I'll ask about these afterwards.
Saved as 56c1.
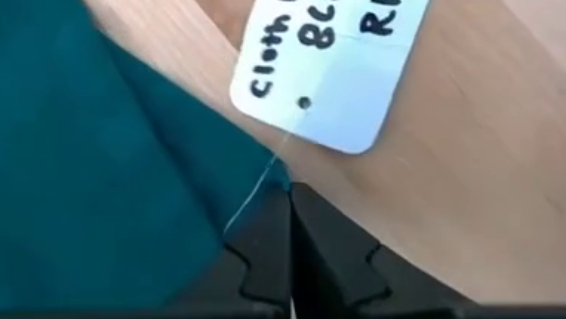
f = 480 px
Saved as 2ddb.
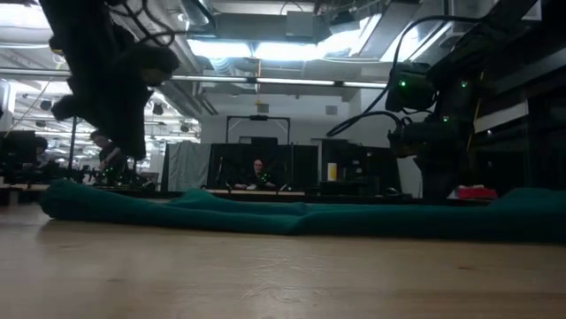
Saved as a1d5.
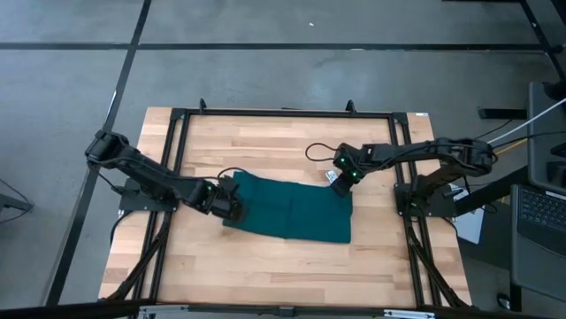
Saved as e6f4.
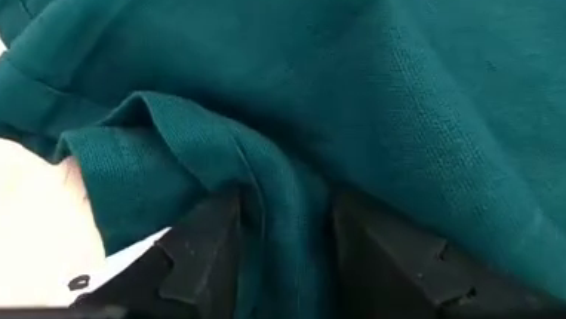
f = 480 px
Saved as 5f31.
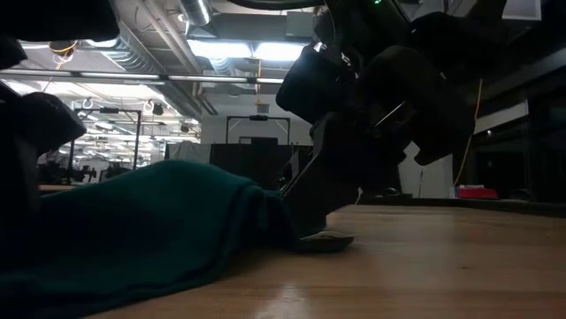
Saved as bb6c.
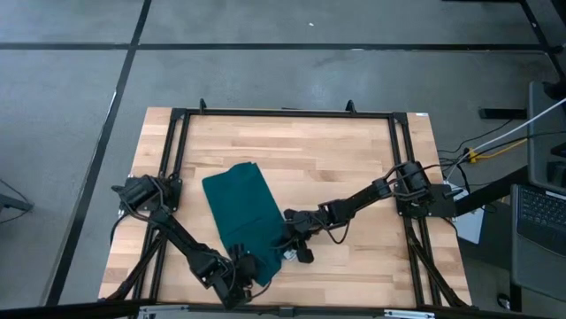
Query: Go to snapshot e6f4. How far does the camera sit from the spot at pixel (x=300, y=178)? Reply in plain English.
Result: I'd estimate 4.3 in.
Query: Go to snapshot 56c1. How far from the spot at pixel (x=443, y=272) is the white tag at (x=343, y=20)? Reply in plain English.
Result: Approximately 2.3 in.
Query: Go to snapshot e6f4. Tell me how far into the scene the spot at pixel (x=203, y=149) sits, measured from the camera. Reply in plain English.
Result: Approximately 4.0 in.
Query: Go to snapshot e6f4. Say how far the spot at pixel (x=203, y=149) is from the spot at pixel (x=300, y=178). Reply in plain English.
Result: About 0.9 in.
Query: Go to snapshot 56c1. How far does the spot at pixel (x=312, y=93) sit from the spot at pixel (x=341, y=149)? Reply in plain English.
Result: Straight line: 0.6 in.
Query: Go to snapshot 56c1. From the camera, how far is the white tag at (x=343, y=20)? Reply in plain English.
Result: It's 4.0 in away.
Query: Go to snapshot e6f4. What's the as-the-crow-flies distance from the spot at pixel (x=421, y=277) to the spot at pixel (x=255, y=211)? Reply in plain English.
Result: Around 1.6 in, point to point.
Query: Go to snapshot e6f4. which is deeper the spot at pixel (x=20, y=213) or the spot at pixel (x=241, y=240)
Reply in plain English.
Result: The farther one is the spot at pixel (x=20, y=213).
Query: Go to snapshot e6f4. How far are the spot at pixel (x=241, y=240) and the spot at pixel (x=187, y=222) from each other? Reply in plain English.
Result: About 0.7 in.
